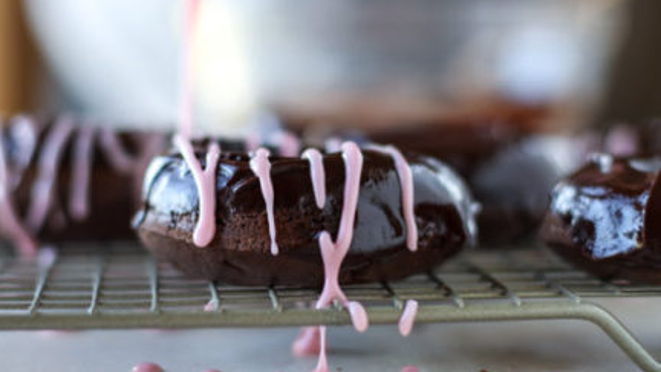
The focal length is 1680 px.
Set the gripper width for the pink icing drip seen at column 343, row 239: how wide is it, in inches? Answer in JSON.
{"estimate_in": 0.3}

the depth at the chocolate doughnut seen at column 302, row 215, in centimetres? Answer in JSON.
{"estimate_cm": 38.9}

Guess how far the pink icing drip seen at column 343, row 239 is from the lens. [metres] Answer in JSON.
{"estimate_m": 0.387}

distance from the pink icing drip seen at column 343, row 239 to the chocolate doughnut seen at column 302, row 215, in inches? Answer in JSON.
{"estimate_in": 0.4}

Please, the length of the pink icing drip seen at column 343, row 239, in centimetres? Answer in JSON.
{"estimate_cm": 4.3}

